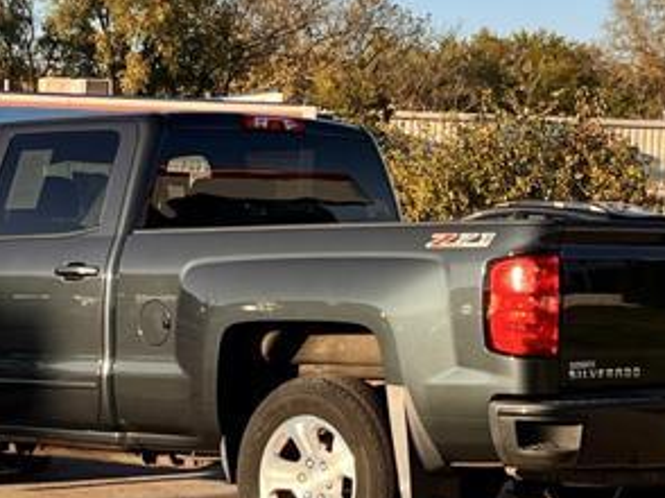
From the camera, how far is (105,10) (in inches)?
2569

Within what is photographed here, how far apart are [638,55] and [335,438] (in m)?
68.8

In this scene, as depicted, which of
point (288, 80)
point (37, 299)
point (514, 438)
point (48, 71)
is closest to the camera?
point (514, 438)

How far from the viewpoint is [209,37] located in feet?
211

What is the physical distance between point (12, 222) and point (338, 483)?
87.5 inches

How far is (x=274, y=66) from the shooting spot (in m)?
65.9

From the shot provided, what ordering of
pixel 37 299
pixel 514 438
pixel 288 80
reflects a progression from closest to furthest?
pixel 514 438
pixel 37 299
pixel 288 80

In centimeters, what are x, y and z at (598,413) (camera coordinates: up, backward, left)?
(-62, -665, -100)

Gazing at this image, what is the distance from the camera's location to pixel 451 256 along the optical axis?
6705mm

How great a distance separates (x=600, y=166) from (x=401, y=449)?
21.9m

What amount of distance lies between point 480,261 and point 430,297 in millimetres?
270

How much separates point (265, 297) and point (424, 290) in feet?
2.46

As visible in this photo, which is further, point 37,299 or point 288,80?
point 288,80

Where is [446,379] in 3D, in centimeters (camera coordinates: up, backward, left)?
(-50, -671, -44)

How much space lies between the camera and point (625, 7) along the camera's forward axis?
73950mm

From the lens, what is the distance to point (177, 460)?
8.02 m

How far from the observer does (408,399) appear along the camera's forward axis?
685 cm

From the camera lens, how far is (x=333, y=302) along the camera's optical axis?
23.1 ft

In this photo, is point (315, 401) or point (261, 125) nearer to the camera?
point (315, 401)

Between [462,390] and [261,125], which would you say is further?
[261,125]

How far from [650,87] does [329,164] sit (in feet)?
220

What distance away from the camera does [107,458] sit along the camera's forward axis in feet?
26.9

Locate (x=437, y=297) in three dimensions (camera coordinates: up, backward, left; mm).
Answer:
(-186, -6744, -403)
